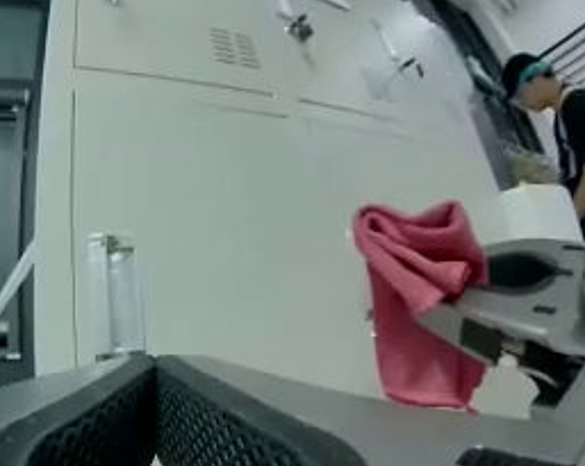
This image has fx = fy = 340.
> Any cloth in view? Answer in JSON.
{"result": true}
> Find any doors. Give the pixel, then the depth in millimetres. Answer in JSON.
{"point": [210, 178], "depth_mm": 333}
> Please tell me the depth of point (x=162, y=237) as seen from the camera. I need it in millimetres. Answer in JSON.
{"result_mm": 286}
